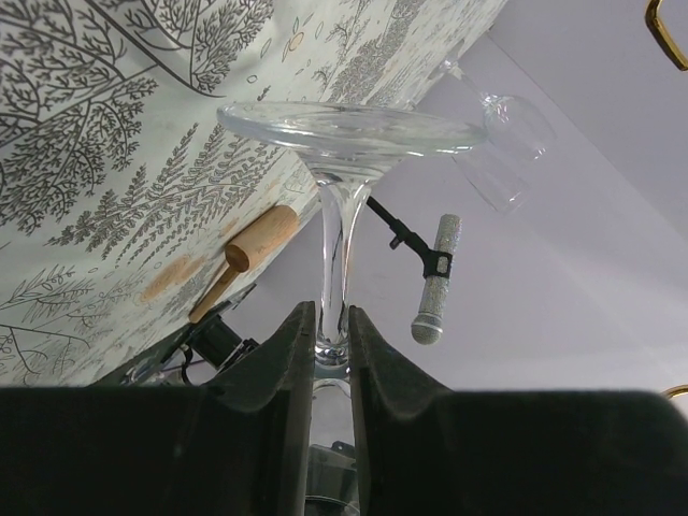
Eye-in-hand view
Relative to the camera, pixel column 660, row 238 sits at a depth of 0.932 meters.
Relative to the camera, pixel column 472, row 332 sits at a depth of 0.961 meters.
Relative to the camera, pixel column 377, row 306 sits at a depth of 0.959 meters.
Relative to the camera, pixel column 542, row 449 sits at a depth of 0.031 meters.
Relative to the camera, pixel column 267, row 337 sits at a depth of 0.971 meters.
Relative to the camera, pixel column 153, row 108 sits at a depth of 0.105 meters.
